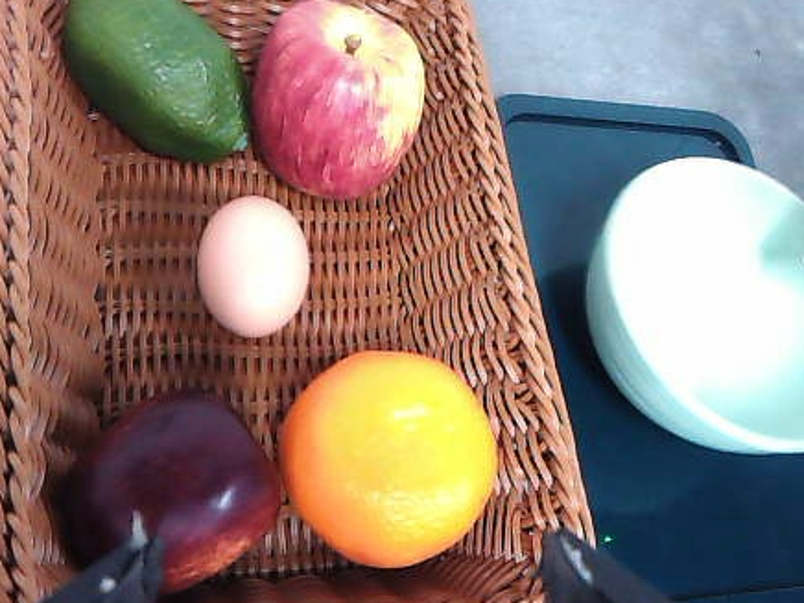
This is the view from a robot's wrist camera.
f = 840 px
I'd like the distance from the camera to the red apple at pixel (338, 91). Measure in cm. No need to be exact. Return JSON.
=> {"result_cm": 32}
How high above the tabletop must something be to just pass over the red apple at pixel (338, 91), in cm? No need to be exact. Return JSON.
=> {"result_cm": 8}
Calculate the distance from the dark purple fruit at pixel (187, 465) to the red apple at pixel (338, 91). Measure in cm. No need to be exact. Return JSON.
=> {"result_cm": 15}
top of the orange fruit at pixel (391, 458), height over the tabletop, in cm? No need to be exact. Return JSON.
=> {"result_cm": 7}
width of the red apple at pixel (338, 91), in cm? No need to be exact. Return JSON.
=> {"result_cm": 7}
